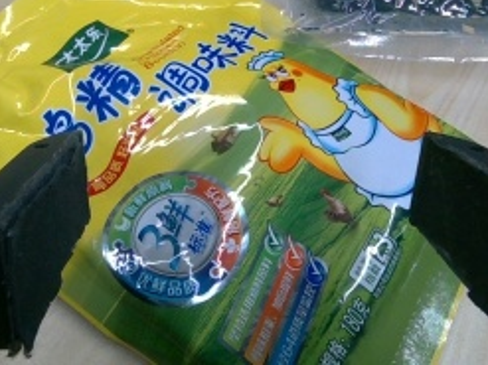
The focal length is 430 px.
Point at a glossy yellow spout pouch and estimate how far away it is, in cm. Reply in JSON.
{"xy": [190, 137], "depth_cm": 14.8}
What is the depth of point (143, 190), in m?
0.138
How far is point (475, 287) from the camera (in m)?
0.078
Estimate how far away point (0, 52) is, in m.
0.176
